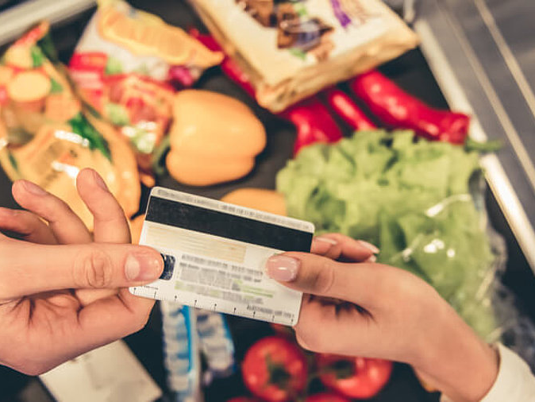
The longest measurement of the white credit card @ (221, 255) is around 87 millimetres.
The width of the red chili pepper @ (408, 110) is 35 millimetres.
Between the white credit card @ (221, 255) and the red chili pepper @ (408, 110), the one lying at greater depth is the red chili pepper.
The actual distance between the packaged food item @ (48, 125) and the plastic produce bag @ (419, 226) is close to 309 millimetres.
